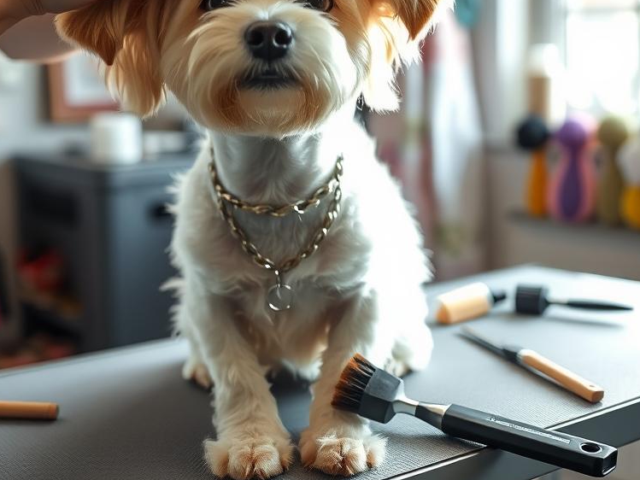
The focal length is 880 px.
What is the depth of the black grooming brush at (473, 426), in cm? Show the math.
Edges: (339, 377), (604, 474)
Physical size across the line of sight ≈ 25.5 cm
Size in pixels = √((604 - 339)² + (474 - 377)²) = 282 px
Depth = focal length · physical size / size in pixels = 880 · 25.5 / 282 = 79.6 cm
